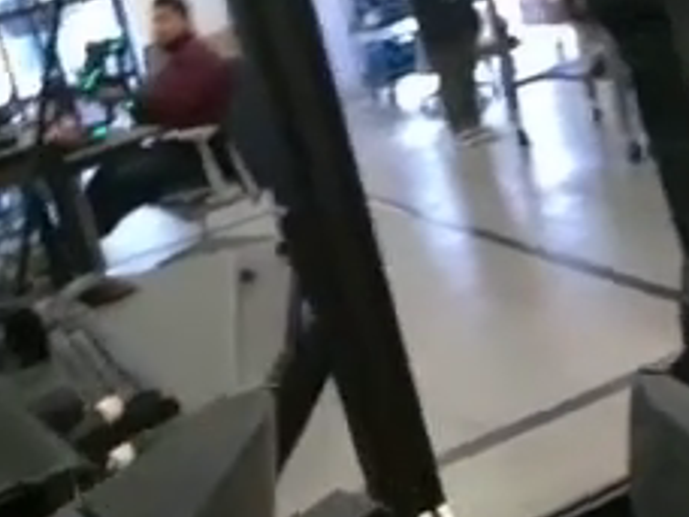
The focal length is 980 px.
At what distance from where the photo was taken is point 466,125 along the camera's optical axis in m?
5.485

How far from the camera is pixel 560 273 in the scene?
11.443 feet

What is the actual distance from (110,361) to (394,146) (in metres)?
4.500

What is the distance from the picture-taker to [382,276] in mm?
526

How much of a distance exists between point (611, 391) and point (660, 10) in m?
2.142

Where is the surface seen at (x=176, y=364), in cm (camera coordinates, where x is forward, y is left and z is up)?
(97.7, 16.6, -10.4)

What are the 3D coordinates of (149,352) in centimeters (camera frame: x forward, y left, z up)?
(103.6, 20.4, -9.8)

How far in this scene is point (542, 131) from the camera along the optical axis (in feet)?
17.365

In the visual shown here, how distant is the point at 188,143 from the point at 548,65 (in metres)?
2.232

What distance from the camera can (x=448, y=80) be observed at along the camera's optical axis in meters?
5.323

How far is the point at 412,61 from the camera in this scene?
534.3 cm

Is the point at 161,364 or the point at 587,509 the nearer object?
the point at 587,509

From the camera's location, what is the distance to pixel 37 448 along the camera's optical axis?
18.5 cm

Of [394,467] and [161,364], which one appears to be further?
[161,364]

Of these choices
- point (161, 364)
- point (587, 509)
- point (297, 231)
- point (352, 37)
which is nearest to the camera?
point (297, 231)

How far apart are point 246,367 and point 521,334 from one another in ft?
7.197

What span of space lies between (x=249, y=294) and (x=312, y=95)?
2.399 ft

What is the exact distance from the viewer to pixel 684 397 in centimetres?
9.9

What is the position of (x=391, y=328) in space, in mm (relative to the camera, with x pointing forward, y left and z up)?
(530, -26, -37)

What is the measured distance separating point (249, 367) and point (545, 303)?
241.3cm

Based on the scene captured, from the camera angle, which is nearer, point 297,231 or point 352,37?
point 297,231

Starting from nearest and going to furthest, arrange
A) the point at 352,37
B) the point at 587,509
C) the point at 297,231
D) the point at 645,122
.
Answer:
the point at 297,231
the point at 645,122
the point at 587,509
the point at 352,37

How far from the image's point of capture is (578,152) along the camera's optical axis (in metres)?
5.031
